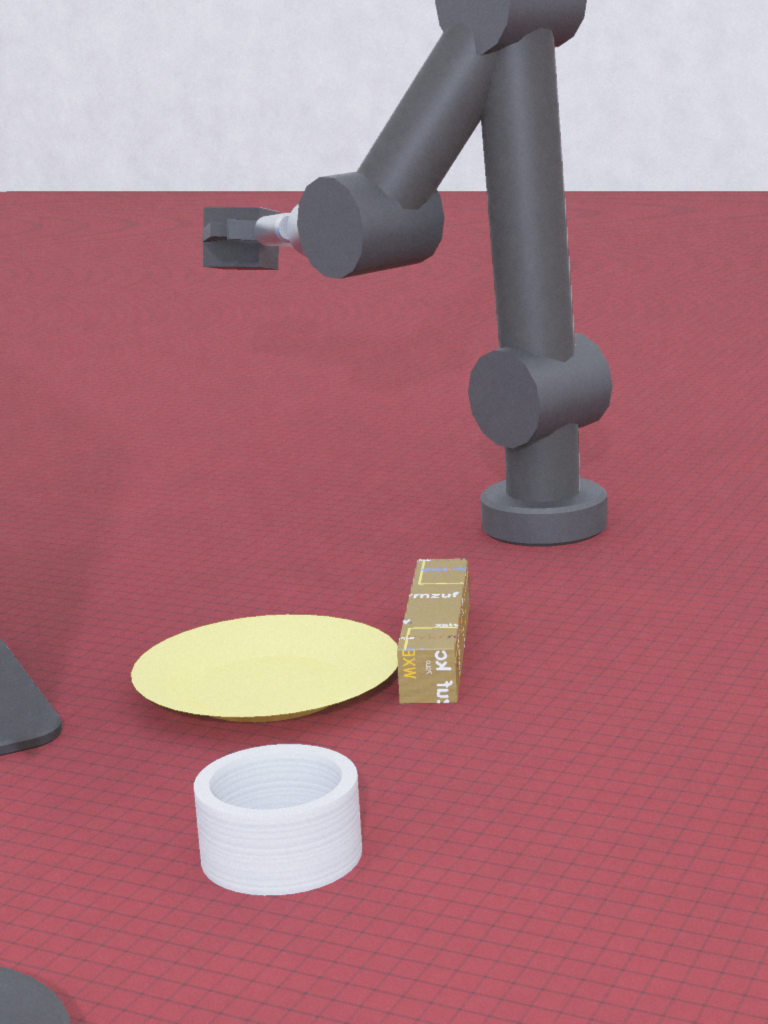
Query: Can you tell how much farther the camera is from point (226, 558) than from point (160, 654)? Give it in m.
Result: 0.27
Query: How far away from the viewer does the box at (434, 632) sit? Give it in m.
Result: 1.20
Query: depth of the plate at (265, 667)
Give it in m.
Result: 1.26
